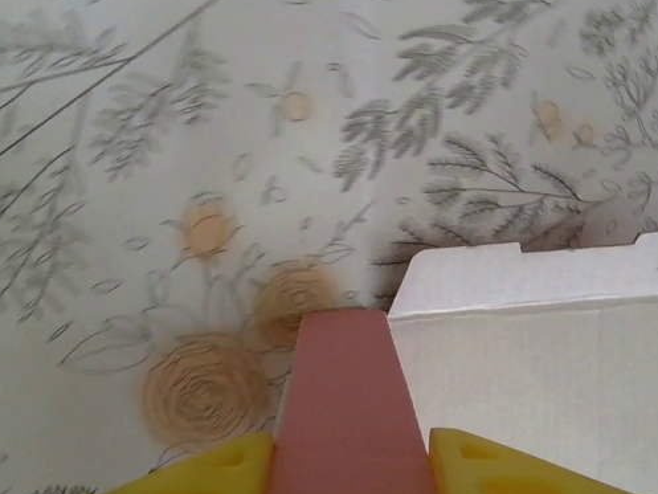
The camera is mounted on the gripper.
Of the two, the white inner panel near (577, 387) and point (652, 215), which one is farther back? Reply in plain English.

Point (652, 215).

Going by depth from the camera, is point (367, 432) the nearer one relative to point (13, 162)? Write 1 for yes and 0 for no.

1

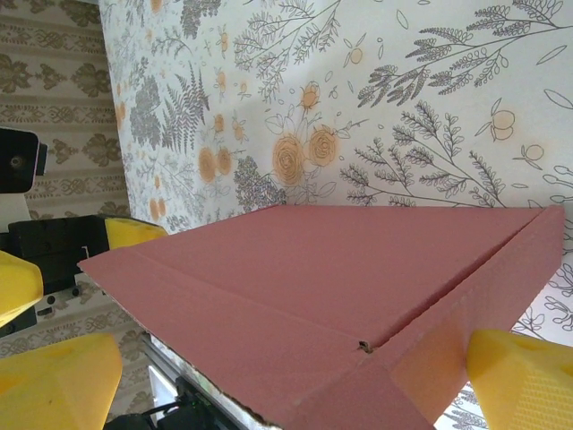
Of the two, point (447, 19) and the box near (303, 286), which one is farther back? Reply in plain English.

Point (447, 19).

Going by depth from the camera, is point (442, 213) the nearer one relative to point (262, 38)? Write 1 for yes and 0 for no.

1

